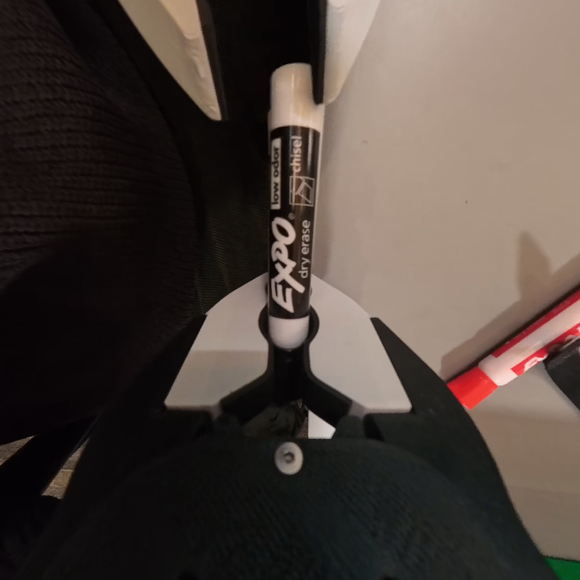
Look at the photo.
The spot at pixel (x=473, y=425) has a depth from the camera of 6cm.
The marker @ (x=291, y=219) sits 8cm from the camera.
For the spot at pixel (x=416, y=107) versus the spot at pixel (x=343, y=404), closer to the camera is the spot at pixel (x=343, y=404).
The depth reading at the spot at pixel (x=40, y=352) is 14cm.
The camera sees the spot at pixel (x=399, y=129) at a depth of 13cm.
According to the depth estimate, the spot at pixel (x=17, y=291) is 11cm from the camera.
